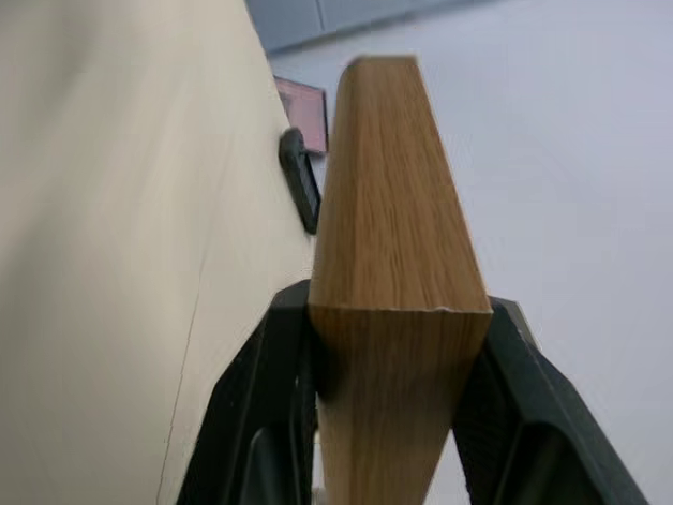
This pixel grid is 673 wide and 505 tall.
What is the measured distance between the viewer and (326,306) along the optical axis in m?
0.065

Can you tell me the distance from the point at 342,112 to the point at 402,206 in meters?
0.040

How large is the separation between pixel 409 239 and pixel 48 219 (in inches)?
6.72

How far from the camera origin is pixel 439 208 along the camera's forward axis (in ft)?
0.265

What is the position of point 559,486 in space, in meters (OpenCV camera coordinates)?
(0.032, 0.033, 0.059)

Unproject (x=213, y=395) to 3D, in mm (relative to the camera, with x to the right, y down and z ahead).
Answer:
(-18, 21, 62)

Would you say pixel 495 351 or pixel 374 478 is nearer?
pixel 495 351

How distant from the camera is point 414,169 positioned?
8.9 cm

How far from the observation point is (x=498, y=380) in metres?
0.063

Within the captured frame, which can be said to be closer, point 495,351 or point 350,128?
point 495,351

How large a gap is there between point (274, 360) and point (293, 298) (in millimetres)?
19

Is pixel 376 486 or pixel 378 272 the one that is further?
pixel 376 486

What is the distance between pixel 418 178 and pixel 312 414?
1.97 inches

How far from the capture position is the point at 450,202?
0.272 ft

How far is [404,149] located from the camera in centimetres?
9.4

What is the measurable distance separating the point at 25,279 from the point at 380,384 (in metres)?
0.156

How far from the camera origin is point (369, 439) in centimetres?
8.3

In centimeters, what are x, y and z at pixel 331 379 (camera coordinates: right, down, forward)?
(-0.1, 2.2, 7.4)

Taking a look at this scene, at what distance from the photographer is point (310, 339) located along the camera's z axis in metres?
0.072

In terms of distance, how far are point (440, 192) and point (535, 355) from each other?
0.035 meters

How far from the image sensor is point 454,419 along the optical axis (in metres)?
0.080
